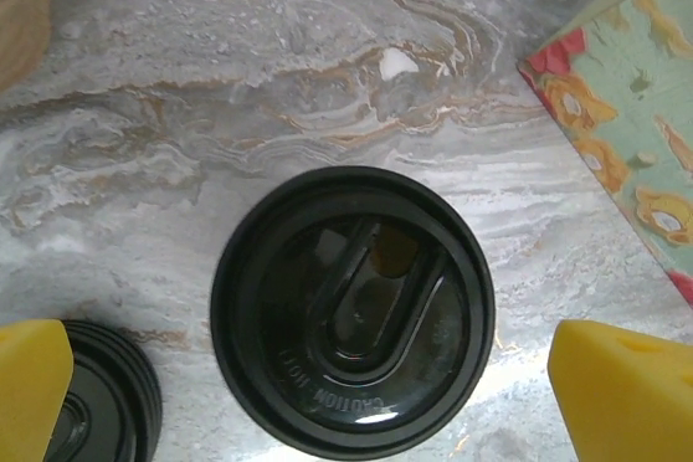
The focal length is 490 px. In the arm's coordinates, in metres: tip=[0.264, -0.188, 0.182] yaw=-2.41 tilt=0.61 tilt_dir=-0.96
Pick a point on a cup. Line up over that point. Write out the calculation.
Cup: at (352, 313)
Where the gripper would land: (295, 313)
Gap right in the picture ~ 0.016 m
Gap up in the picture ~ -0.001 m
Picture right, in the arm's axes = (cos(yaw), sin(yaw)) = (cos(-2.41), sin(-2.41)) = (-0.744, -0.668)
Picture up, in the arm's axes = (-sin(yaw), cos(yaw)) = (0.668, -0.744)
Move = gap right * picture right + gap up * picture up = 0.016 * (-0.744, -0.668) + (-0.001) * (0.668, -0.744) = (-0.013, -0.010) m
Target = tip + move = (0.264, -0.188) + (-0.013, -0.010) = (0.251, -0.198) m
Distance to move = sqrt((-0.013)**2 + (-0.010)**2) = 0.016 m
Already lined up (within 0.02 m)? 0.016 < 0.02, so yes
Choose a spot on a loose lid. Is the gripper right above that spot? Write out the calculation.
Loose lid: at (109, 400)
Where the gripper would land: (295, 313)
Gap right in the picture ~ -0.074 m
Gap up in the picture ~ -0.045 m
Picture right, in the arm's axes = (cos(yaw), sin(yaw)) = (cos(-2.41), sin(-2.41)) = (-0.744, -0.668)
Picture up, in the arm's axes = (-sin(yaw), cos(yaw)) = (0.668, -0.744)
Move = gap right * picture right + gap up * picture up = -0.074 * (-0.744, -0.668) + (-0.045) * (0.668, -0.744) = (0.025, 0.083) m
Target = tip + move = (0.264, -0.188) + (0.025, 0.083) = (0.289, -0.105) m
Distance to move = sqrt(0.025**2 + 0.083**2) = 0.087 m
Lined up (within 0.02 m)? 0.087 >= 0.02, so no
